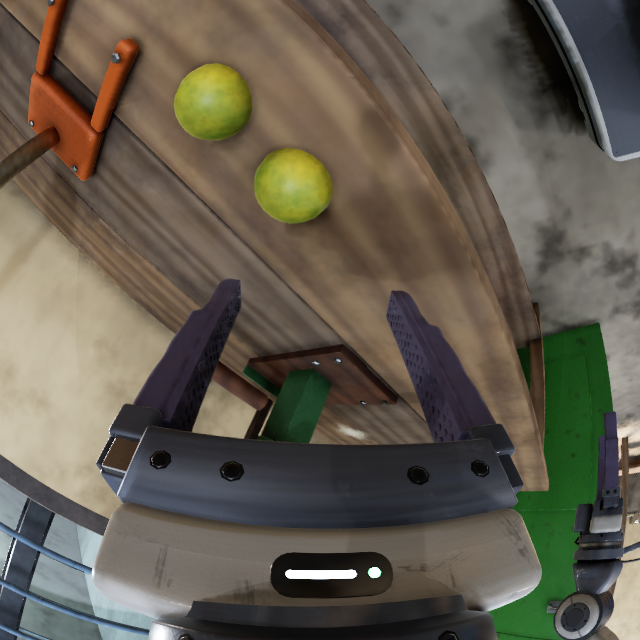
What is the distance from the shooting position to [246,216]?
29.7 centimetres

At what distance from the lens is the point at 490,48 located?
526 mm

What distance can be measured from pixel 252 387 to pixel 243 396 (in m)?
0.019

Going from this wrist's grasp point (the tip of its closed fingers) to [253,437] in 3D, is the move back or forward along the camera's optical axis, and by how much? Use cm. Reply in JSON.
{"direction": "forward", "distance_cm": 24.2}

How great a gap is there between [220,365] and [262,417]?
10.0 centimetres

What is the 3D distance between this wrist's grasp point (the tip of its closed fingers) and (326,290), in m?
0.181

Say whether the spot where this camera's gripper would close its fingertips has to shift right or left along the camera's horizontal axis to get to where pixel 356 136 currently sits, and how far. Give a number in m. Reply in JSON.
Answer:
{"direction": "right", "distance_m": 0.029}

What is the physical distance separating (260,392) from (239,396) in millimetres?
33

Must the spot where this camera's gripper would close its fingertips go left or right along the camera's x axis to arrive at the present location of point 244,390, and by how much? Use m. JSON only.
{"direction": "left", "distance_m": 0.101}

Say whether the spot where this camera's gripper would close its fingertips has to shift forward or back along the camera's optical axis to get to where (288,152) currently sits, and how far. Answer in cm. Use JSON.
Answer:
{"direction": "forward", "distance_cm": 4.9}

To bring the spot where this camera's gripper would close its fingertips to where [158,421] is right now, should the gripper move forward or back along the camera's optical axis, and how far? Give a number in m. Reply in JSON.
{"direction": "back", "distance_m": 0.096}

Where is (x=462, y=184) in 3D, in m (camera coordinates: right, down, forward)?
(0.391, -0.372, 0.736)

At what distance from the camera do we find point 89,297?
543 millimetres

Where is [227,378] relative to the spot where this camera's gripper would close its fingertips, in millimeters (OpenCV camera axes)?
(-120, 90, 228)

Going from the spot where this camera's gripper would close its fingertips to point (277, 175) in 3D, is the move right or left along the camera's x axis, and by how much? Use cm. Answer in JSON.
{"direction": "left", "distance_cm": 3.0}

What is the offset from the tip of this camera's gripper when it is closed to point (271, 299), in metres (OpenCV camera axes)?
(-0.061, -0.015, 0.233)

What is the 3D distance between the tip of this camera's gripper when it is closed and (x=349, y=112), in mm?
135

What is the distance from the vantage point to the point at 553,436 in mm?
967

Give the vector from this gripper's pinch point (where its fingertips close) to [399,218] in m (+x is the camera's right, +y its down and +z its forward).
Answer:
(0.068, -0.071, 0.072)

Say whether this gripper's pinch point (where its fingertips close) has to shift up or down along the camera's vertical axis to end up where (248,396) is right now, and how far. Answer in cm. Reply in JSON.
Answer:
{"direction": "down", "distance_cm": 11.8}
